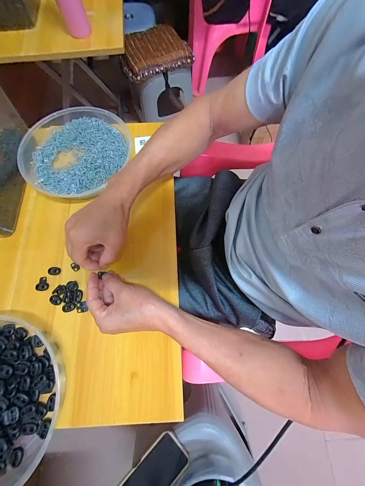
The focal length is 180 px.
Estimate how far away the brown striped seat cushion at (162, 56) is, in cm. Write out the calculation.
Edges: (121, 65), (189, 46)
True size ≈ 30.9 cm
Size in pixels = √((189 - 121)² + (65 - 46)²) = 71 px
Distance = focal length · true size / size in pixels = 180 · 30.9 / 71 = 78.3 cm
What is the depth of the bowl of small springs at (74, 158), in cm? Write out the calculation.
Edges: (16, 153), (130, 152)
True size ≈ 24.6 cm
Size in pixels = √((130 - 16)² + (153 - 152)²) = 114 px
Distance = focal length · true size / size in pixels = 180 · 24.6 / 114 = 38.8 cm
